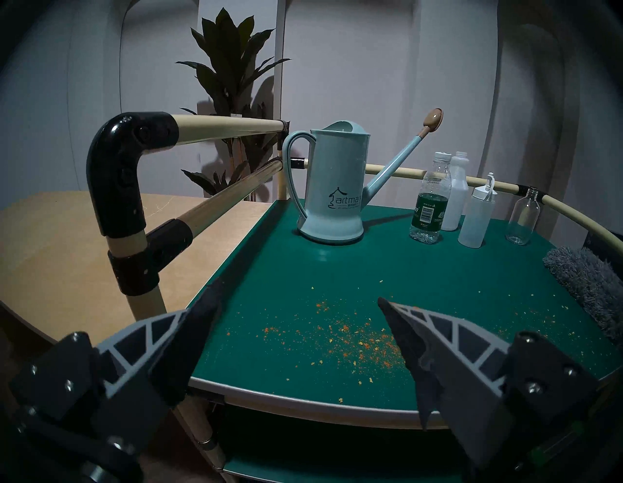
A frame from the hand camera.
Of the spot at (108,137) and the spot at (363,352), the spot at (363,352) is lower.
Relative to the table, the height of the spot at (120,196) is 166 millimeters.
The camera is 208 millimeters above the table.
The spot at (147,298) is 84 millimeters above the table.
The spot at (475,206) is 91 millimeters above the table.
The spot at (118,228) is 145 millimeters above the table.
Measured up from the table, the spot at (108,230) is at 144 millimeters.
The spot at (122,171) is 181 millimeters above the table.
